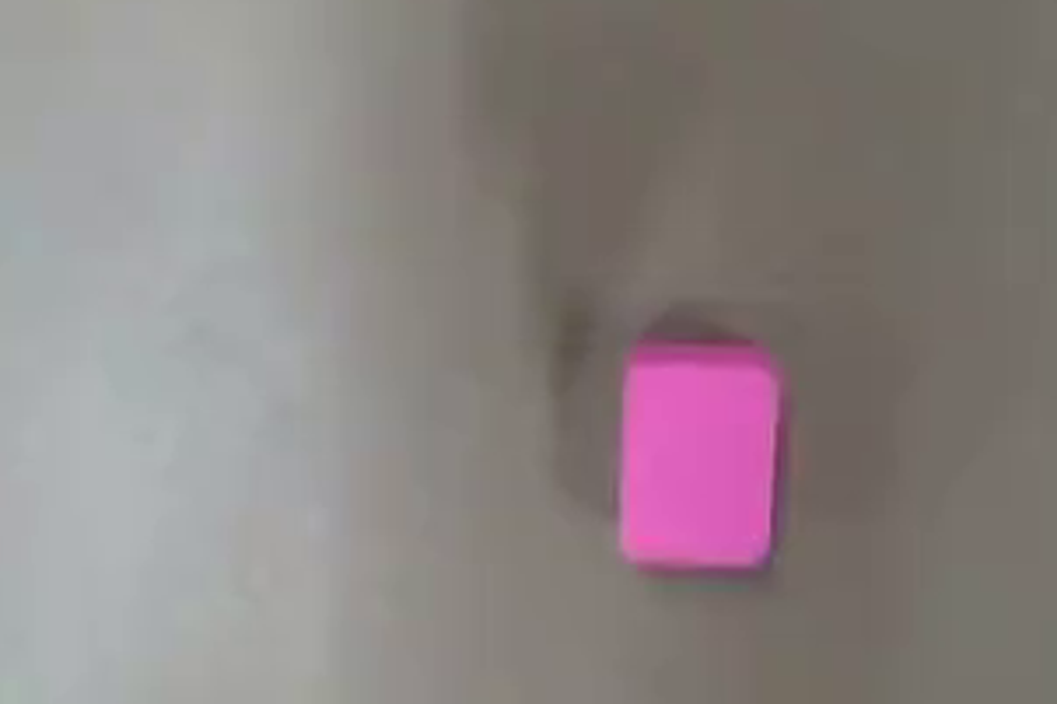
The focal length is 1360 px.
The object referred to as the pink block @ <698, 450> is roughly 1.4 inches long.
Measured across, the pink block @ <698, 450> comes to 0.9 inches.
